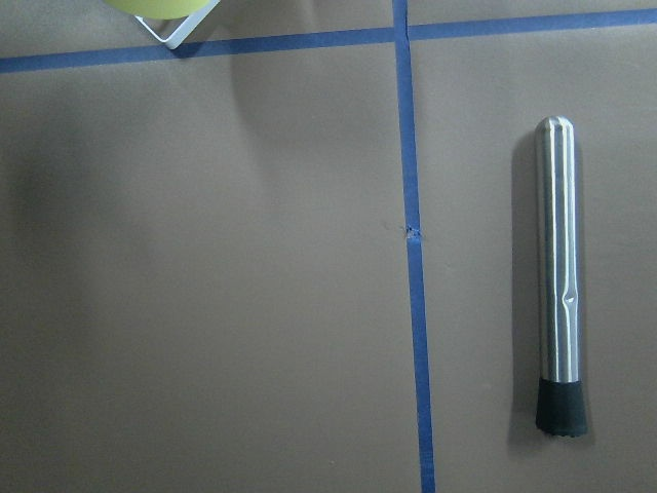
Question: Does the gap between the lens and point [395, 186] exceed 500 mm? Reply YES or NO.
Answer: NO

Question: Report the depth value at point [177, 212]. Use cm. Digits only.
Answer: 33.2

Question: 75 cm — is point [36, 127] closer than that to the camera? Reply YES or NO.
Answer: YES

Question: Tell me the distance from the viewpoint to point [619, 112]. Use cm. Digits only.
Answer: 32.4

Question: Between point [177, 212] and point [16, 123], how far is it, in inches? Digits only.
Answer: 5.0

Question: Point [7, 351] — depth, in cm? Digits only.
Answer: 34.0

